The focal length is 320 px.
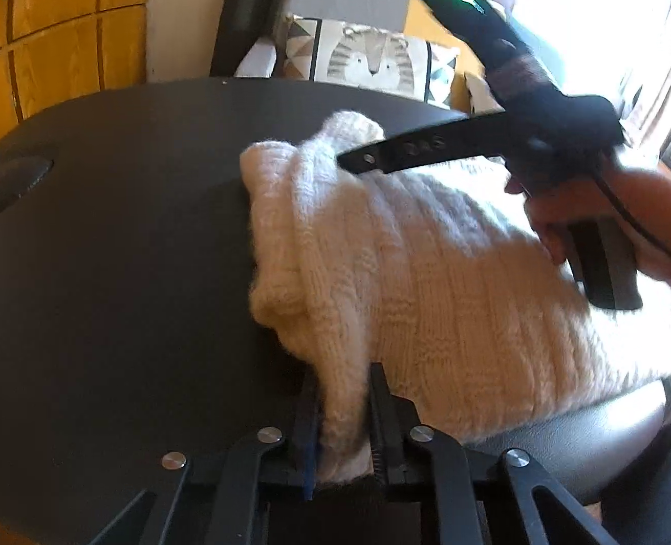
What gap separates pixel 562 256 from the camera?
0.143 meters

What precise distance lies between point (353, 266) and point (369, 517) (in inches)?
4.02

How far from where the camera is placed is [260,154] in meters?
0.193

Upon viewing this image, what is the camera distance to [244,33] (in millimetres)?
732

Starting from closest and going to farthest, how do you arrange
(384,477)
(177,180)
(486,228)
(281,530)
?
(384,477)
(281,530)
(486,228)
(177,180)

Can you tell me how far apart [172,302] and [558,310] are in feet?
0.638

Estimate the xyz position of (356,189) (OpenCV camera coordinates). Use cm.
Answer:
(1.1, -4.4, 16.2)

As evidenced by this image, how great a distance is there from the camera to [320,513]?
0.095 m

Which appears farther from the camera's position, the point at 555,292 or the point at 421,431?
the point at 555,292

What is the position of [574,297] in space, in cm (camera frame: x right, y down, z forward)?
(13.2, 1.1, 13.7)

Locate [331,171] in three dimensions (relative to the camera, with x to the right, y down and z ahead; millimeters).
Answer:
(-2, -58, 174)

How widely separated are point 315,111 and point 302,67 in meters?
0.513

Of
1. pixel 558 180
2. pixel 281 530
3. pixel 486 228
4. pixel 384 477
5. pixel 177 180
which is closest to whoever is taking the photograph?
pixel 384 477

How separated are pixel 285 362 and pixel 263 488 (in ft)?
0.257

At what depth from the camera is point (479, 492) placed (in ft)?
0.186

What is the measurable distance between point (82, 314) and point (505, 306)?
0.688 ft

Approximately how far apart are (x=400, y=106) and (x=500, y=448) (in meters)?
0.434

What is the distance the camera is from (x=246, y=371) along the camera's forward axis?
129 millimetres

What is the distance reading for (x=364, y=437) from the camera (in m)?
0.093

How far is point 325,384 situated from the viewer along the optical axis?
97 millimetres

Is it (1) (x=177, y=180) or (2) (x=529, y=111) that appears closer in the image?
(2) (x=529, y=111)

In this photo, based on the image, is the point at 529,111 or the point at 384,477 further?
the point at 529,111

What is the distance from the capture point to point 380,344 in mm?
114
